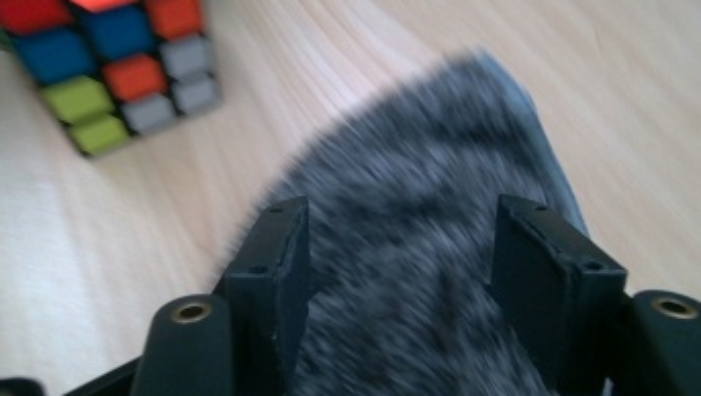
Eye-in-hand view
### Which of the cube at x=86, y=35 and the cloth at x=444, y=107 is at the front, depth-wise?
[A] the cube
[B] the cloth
A

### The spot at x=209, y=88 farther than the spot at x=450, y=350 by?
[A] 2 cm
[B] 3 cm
B

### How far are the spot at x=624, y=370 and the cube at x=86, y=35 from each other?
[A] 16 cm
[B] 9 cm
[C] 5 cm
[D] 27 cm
A

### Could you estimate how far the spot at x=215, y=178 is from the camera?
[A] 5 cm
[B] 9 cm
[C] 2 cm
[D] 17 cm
D

